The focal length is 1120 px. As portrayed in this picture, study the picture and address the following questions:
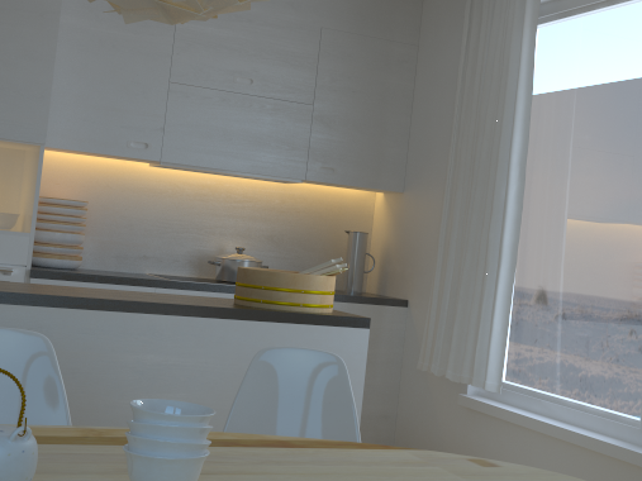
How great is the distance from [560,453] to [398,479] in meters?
2.54

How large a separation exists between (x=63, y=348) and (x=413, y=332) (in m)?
2.71

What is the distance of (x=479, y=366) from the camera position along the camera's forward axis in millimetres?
5192

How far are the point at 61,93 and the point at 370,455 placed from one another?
3609 millimetres

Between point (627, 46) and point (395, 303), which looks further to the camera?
point (395, 303)

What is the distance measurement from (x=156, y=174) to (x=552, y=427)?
2.71 m

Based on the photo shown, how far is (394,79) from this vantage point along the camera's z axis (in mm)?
6346

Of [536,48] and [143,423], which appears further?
[536,48]

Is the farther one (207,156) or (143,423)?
(207,156)

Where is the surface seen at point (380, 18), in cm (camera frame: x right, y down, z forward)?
(34, -126, 630)

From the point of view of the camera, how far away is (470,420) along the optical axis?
5.44m

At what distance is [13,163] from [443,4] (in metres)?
2.45

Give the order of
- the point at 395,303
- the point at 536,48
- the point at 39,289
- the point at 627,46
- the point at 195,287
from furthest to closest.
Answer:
the point at 395,303, the point at 195,287, the point at 536,48, the point at 627,46, the point at 39,289

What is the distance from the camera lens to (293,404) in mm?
3208

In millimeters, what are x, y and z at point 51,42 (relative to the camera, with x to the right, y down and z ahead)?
(-1283, -949, 5467)

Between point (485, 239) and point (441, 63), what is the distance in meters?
1.28

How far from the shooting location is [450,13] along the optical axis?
6.06 metres

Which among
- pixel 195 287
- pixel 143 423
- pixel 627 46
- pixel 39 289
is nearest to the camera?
pixel 143 423

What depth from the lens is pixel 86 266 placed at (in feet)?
20.2

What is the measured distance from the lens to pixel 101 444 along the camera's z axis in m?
2.45

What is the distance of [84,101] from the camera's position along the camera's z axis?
18.8 ft

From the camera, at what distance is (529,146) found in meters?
5.34

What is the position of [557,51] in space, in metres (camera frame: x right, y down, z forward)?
(1.11, -0.89, 5.18)
